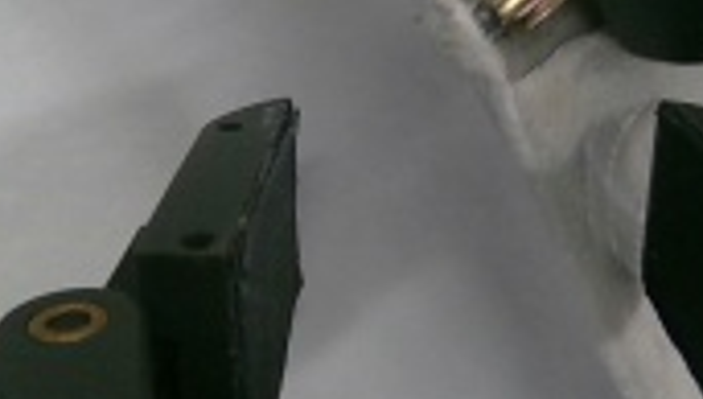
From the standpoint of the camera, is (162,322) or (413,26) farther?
(413,26)

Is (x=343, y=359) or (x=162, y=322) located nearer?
(x=162, y=322)

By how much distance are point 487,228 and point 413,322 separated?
18mm

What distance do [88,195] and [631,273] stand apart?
0.221 feet

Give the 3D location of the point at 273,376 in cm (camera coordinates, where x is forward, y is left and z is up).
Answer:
(8.4, 0.7, -1.6)

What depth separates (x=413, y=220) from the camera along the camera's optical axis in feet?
0.413

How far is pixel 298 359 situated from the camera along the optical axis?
0.116m

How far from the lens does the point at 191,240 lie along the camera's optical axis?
0.236ft

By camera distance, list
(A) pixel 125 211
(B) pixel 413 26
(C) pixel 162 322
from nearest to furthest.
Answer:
(C) pixel 162 322 < (A) pixel 125 211 < (B) pixel 413 26

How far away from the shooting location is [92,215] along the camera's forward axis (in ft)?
0.366

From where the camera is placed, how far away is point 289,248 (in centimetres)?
9.3

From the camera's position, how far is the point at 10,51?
0.114m

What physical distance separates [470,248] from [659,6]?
61 millimetres

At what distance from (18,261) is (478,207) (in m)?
0.062

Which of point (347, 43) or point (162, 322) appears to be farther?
point (347, 43)

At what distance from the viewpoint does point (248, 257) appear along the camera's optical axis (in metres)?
0.073

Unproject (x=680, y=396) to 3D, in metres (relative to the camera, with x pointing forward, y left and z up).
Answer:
(0.120, -0.045, -0.027)

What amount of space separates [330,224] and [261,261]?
44 millimetres

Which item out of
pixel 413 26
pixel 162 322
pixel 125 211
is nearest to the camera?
pixel 162 322

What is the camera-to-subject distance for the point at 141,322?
6.8cm

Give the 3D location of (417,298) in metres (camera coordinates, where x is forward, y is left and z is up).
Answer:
(0.123, -0.009, -0.013)

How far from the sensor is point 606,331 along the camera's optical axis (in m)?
0.113

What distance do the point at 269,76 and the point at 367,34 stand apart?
17 millimetres
